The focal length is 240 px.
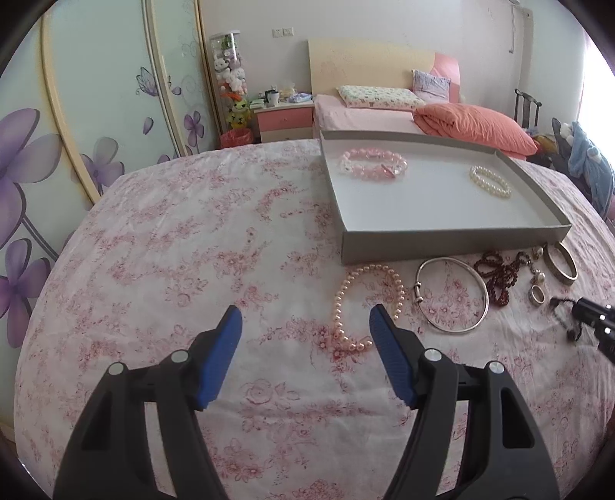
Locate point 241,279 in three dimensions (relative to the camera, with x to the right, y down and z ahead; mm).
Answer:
(-51, 22, 179)

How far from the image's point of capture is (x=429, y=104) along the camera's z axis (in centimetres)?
110.0

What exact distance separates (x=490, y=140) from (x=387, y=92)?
996 millimetres

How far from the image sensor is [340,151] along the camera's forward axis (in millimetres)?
299

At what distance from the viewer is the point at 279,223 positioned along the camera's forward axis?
0.723 ft

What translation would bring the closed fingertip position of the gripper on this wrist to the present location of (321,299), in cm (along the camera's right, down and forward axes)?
(1.1, 0.0, 3.3)

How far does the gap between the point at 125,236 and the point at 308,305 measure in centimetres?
24.0

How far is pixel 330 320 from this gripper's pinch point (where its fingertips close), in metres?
0.030

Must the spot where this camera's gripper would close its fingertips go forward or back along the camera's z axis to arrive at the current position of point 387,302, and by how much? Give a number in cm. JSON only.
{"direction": "forward", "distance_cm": 2.8}

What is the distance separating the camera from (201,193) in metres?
0.269

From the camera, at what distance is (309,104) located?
1.570m

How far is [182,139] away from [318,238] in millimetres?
1494

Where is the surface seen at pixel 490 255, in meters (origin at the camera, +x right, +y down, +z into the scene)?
(0.178, 0.005, 0.177)

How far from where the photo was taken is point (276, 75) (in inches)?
64.36

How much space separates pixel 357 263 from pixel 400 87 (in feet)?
7.446

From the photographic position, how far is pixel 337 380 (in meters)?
0.125

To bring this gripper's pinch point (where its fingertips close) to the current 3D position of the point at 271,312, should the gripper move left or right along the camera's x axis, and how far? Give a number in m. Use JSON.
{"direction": "left", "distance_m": 0.024}

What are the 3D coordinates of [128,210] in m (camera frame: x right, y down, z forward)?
(-0.257, -0.058, 0.265)

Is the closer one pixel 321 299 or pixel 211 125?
pixel 321 299

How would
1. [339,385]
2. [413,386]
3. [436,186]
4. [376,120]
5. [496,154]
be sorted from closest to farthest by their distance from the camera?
1. [413,386]
2. [339,385]
3. [436,186]
4. [496,154]
5. [376,120]

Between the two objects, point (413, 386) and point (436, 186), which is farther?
point (436, 186)

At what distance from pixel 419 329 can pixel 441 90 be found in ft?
7.734

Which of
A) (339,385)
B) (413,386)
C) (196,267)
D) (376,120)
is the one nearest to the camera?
(413,386)

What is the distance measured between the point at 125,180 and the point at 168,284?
1.088ft

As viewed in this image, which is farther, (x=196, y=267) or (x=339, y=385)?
(x=196, y=267)

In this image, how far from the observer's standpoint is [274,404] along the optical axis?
0.116 meters

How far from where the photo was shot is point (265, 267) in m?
0.186
